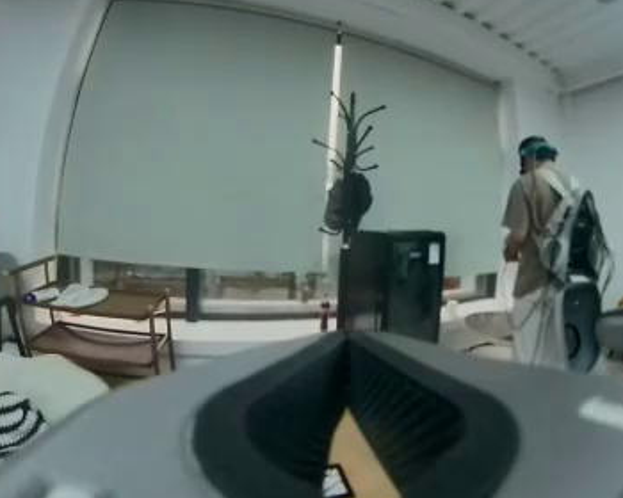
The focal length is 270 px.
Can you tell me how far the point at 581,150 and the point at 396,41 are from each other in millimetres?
2331

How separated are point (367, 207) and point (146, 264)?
4.142ft

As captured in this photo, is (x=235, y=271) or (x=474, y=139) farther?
(x=474, y=139)

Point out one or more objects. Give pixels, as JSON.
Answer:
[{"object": "table", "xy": [371, 495]}]

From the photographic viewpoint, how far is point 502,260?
7.039 ft

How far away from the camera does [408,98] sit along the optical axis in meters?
1.698

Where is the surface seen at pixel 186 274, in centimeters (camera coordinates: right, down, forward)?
(-73.7, 16.7, 154.2)

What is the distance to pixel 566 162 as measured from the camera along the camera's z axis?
81.42 inches

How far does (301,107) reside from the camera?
5.020ft

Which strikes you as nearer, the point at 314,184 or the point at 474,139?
the point at 314,184

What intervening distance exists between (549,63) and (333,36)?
2308 mm

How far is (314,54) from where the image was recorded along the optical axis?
1.488 meters

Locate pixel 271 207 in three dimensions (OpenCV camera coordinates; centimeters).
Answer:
(-24.0, -24.5, 157.9)

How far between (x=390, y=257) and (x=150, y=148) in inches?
56.09

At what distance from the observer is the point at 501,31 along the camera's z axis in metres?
1.472

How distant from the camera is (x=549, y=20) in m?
1.164

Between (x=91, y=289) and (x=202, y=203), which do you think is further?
(x=202, y=203)

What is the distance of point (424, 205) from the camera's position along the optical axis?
1.842 metres
